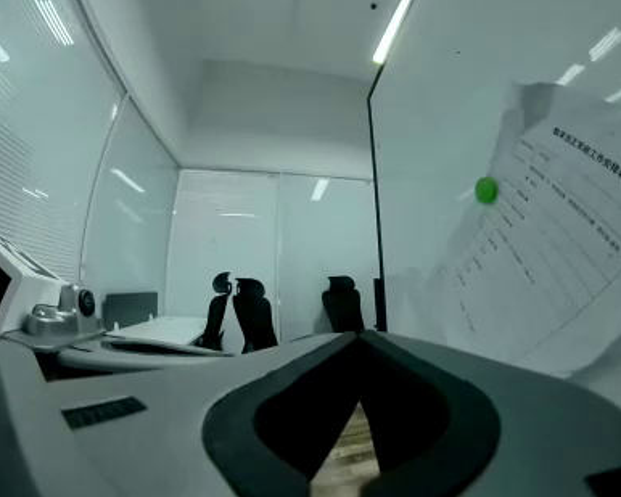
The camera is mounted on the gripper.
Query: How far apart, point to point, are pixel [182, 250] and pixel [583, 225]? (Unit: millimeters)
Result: 2913 mm
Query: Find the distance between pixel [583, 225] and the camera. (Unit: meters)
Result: 0.108 m
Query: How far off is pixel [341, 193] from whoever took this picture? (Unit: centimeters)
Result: 280.6 cm
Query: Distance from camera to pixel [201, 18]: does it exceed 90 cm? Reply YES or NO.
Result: YES
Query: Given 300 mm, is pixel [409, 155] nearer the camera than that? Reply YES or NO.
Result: NO
